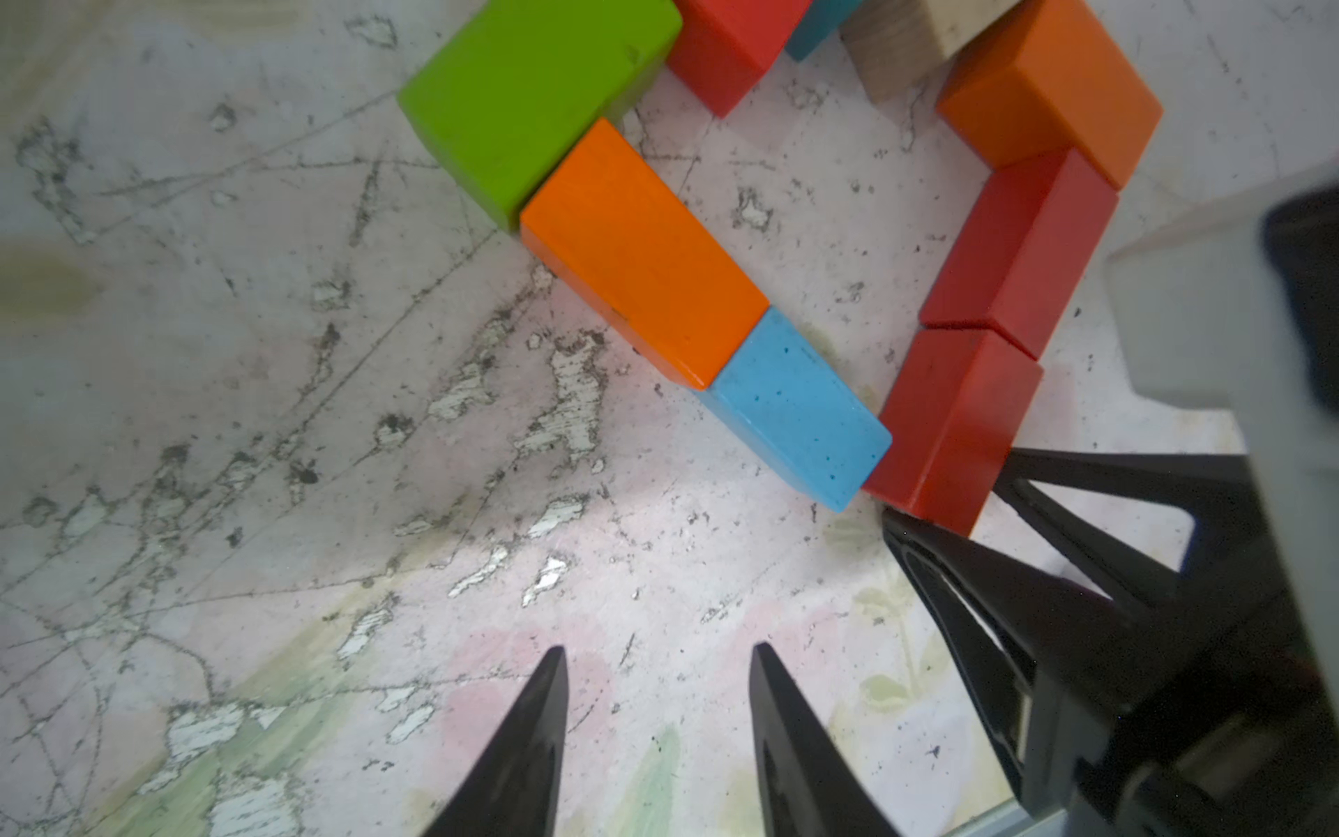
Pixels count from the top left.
Tell me how far into the scene the red block at (1034, 228) sits, measured from the camera. -> Around 0.15 m.
How long is the red block at (1034, 228) in reality? -> Around 0.06 m.
